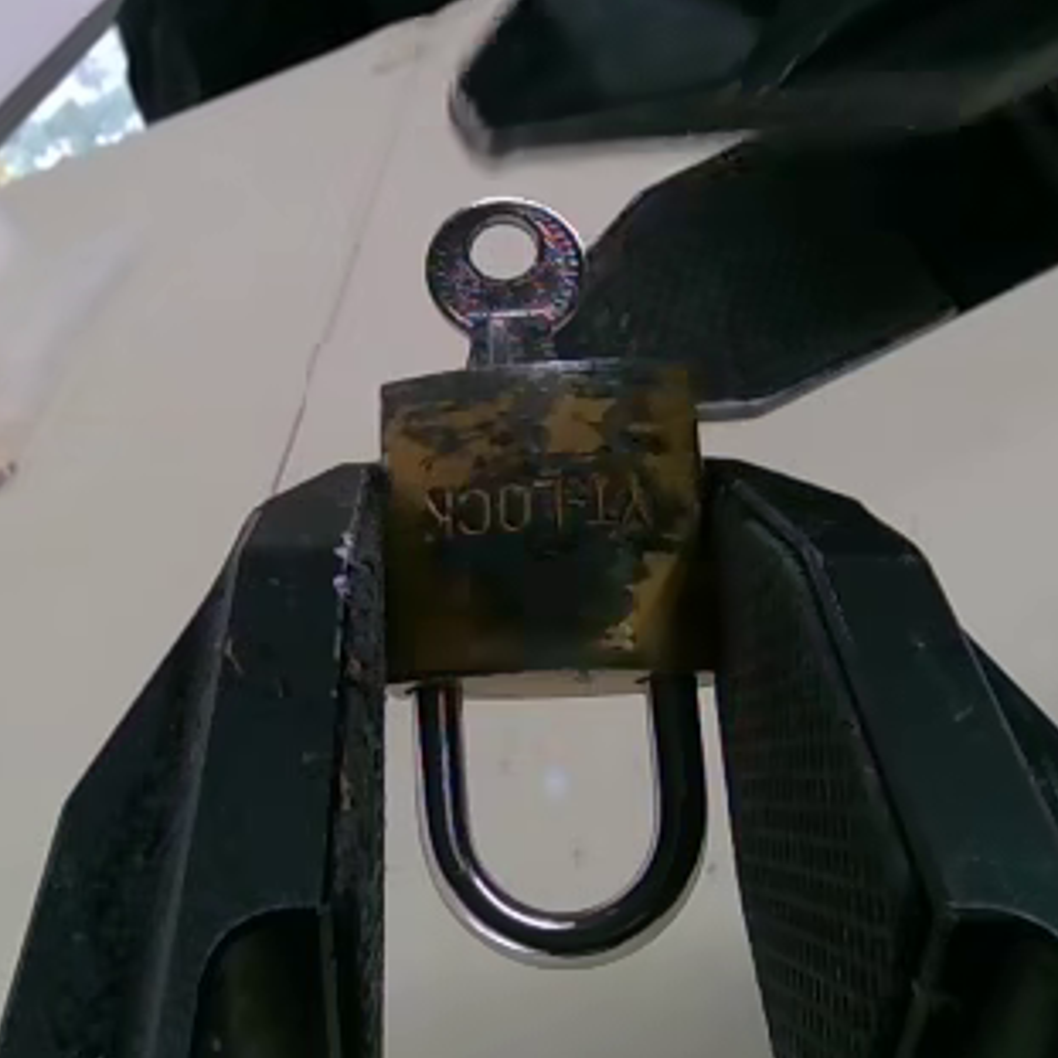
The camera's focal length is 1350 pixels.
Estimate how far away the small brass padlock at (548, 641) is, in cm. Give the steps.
True size ≈ 5.6 cm
Edges: (529, 207), (562, 961)
Size in the image = √((562 − 529)² + (961 − 207)²) = 755 px
Distance = focal length × true size ÷ size in the image = 1350 × 5.6 ÷ 755 = 10.0 cm
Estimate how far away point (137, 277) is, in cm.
56.0
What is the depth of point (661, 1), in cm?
7.9
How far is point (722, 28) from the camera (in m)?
0.078
